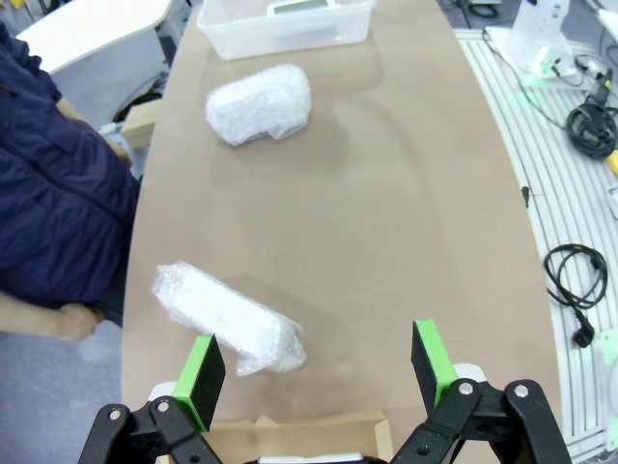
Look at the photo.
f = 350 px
Between the point at (158,185) and the floor at (53,396), how far is it?
[1] 117 inches [2] 67 inches
2
For this photo, is the floor at (53,396) or the point at (442,199) closer to the camera?
[1] the point at (442,199) [2] the floor at (53,396)
1
Which is farther from the spot the photo was taken from, the point at (345,316) or the point at (450,49)?
[1] the point at (345,316) [2] the point at (450,49)
2
does the camera sit more than 37 inches from the point at (158,185)
[1] No [2] Yes
1
Distance of the point at (542,78) from camera < 60 inches?
[1] Yes [2] No
1
Work out how far the point at (218,333) is from the camera's viewpoint.
[1] 7 inches [2] 14 inches [3] 30 inches
2
Camera distance of the point at (304,390)?
[1] 23 inches [2] 35 inches [3] 16 inches
3
